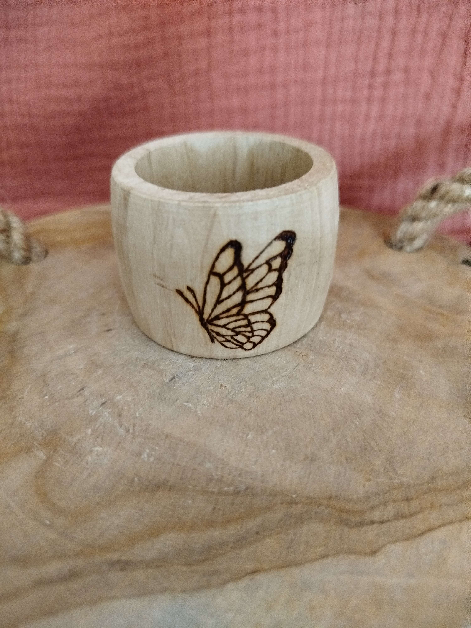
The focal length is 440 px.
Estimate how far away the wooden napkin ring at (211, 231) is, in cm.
10.4
